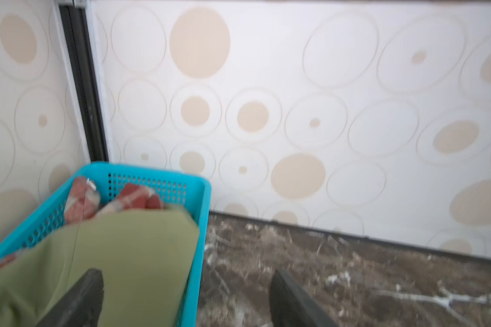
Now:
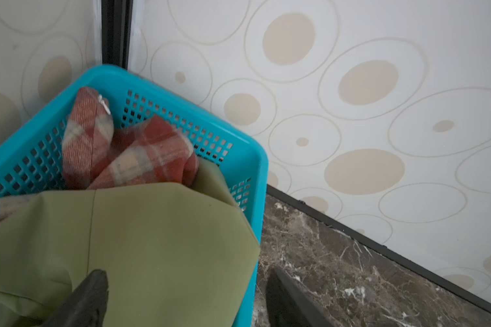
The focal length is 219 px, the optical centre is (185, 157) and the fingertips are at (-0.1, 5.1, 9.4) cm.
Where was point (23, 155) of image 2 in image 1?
[39, 223]
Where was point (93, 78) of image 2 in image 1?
[83, 171]
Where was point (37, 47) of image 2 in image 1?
[47, 160]
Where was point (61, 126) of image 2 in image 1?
[63, 203]
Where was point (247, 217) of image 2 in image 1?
[195, 221]
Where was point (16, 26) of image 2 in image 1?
[35, 150]
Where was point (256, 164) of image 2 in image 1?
[203, 190]
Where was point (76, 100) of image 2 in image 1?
[72, 185]
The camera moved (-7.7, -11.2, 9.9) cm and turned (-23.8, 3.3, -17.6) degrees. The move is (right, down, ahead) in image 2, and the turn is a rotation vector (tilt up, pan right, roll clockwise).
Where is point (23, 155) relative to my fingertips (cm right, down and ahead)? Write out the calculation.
In image 1: (39, 223)
Lens distortion: small, but non-square pixels can throw off triangulation
Depth by eye ≈ 21.2 cm
Right of the camera ≈ -15.8 cm
Down from the camera ≈ -0.3 cm
From the fingertips = (right, down, depth) - fingertips = (-15.8, -0.3, 21.2) - (-0.1, 5.1, 9.4) = (-15.7, -5.4, 11.8) cm
Would closing now pinch that exact spot? no
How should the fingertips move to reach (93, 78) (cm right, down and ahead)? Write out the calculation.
In image 1: (83, 171)
Lens distortion: small, but non-square pixels can throw off triangulation
Depth by eye ≈ 28.2 cm
Right of the camera ≈ -11.9 cm
Down from the camera ≈ -9.6 cm
From the fingertips = (right, down, depth) - fingertips = (-11.9, -9.6, 28.2) - (-0.1, 5.1, 9.4) = (-11.8, -14.7, 18.8) cm
Would closing now pinch that exact spot? no
